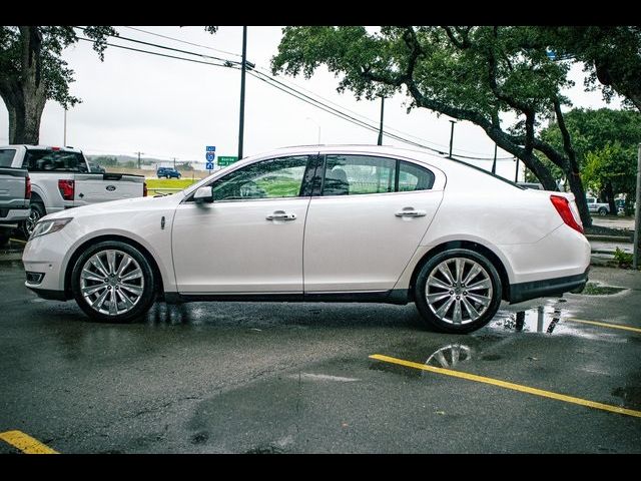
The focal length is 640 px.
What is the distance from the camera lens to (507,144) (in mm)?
27938

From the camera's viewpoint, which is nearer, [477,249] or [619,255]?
[477,249]

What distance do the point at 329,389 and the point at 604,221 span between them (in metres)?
39.8

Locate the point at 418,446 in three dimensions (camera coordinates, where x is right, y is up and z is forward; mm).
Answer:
(511, -1076, 3354)

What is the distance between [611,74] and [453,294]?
13.6 metres

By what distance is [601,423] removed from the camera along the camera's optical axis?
376cm

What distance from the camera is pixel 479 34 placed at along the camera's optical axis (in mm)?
24859

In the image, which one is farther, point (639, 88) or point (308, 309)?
point (639, 88)

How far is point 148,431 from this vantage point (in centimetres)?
353

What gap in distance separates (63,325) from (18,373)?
61.8 inches

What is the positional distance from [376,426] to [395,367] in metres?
1.25

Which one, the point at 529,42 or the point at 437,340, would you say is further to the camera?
the point at 529,42

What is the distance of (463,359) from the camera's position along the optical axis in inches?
202

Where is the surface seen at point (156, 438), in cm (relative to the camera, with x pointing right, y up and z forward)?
(-87, -106, 342)

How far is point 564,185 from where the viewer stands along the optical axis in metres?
39.1

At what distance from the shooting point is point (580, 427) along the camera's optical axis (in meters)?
3.68

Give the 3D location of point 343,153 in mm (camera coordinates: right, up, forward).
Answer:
(216, 830, 6145)

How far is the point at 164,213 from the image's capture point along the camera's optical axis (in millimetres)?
6102

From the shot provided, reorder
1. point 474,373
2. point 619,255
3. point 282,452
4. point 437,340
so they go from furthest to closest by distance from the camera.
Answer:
point 619,255 → point 437,340 → point 474,373 → point 282,452

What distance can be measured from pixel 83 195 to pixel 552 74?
20185mm

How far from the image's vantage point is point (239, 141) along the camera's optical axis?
85.4ft

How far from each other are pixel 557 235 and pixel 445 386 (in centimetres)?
232

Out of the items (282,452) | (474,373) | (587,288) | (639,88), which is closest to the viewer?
(282,452)
